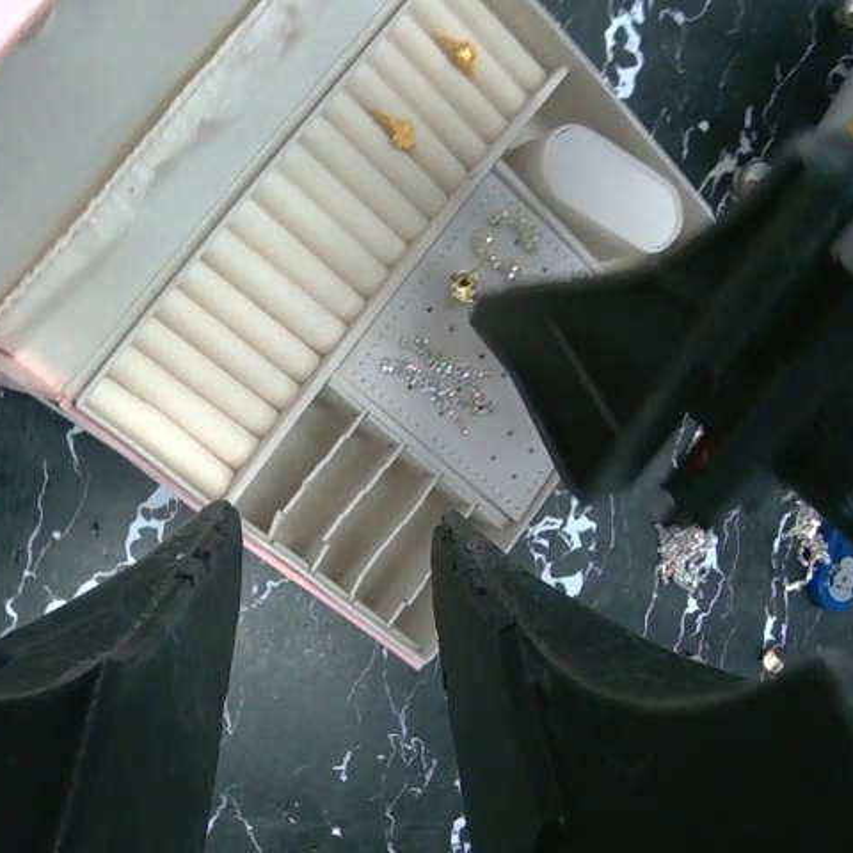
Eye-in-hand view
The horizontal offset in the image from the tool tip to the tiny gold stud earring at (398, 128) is 2.2 cm to the right.
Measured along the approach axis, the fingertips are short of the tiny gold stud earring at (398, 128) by 19.0 cm.
